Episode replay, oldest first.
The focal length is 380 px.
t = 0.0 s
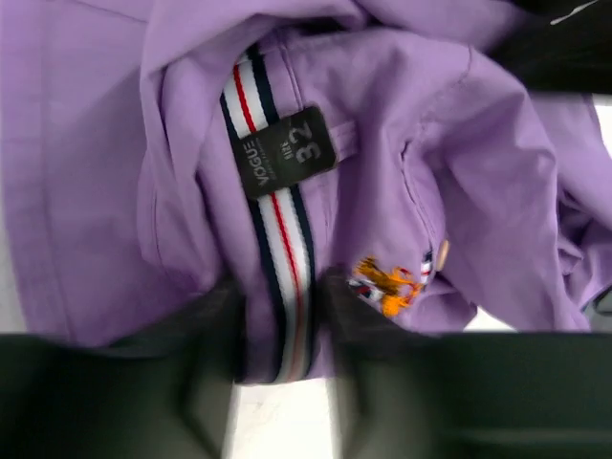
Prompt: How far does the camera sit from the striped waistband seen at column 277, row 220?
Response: Approx. 13.3 cm.

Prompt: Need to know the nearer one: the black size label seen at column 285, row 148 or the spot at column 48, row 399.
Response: The spot at column 48, row 399.

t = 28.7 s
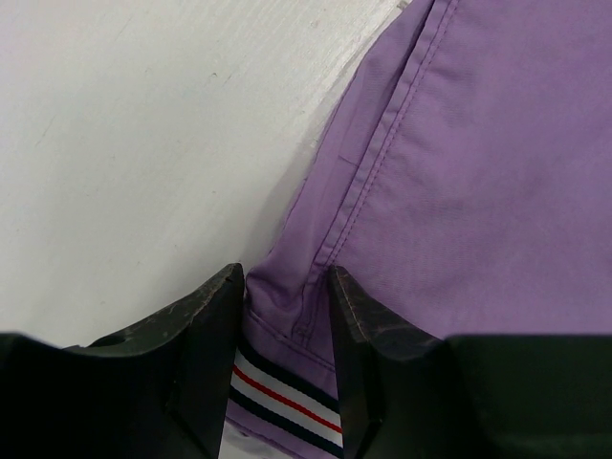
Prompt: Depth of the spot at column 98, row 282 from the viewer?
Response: Approx. 15.8 cm.

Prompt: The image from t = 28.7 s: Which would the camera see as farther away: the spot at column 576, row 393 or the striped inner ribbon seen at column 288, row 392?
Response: The striped inner ribbon seen at column 288, row 392.

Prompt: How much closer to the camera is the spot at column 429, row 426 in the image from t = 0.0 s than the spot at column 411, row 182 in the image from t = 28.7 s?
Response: 10.2 cm.

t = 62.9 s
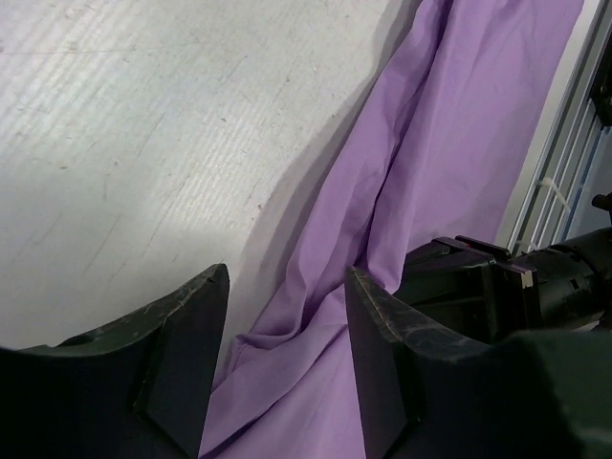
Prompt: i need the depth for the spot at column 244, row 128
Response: Approx. 18.4 cm.

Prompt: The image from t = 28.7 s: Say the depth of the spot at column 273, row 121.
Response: Approx. 14.2 cm.

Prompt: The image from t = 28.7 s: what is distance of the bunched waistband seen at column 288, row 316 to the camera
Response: Approx. 15.0 cm.

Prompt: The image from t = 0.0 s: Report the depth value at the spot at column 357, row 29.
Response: Approx. 13.4 cm.

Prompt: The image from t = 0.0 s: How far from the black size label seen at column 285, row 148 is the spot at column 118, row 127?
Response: Approx. 9.9 cm.

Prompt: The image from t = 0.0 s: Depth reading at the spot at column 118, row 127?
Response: Approx. 17.9 cm.

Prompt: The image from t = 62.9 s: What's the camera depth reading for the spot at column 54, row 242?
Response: Approx. 14.3 cm.

